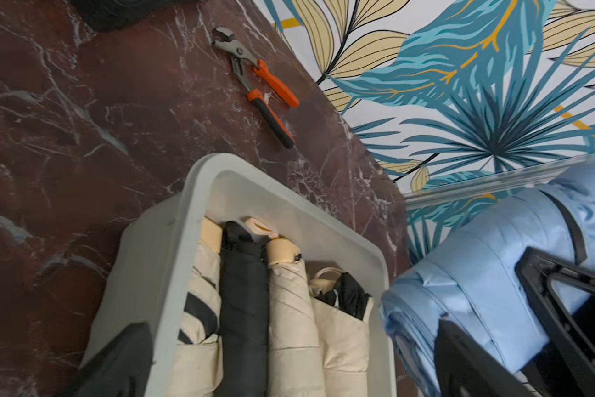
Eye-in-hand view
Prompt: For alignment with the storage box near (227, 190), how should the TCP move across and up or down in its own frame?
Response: left 0.049 m; down 0.043 m

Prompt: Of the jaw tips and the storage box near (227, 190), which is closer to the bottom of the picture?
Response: the jaw tips

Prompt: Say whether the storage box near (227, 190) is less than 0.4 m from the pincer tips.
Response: yep

